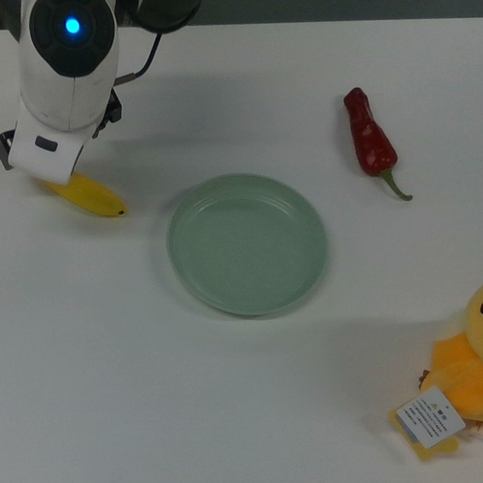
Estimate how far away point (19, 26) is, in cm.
66.9
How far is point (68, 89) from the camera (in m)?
0.635
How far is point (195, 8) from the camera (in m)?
0.699
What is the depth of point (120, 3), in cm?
67.4
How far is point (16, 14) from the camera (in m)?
0.661
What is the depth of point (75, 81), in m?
0.626
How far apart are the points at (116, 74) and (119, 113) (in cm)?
24.3
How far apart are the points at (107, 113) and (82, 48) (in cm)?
26.3
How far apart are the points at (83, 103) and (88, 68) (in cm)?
5.0
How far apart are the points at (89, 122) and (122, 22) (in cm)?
9.6
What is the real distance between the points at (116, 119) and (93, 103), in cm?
23.9
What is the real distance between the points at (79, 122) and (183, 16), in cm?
13.5
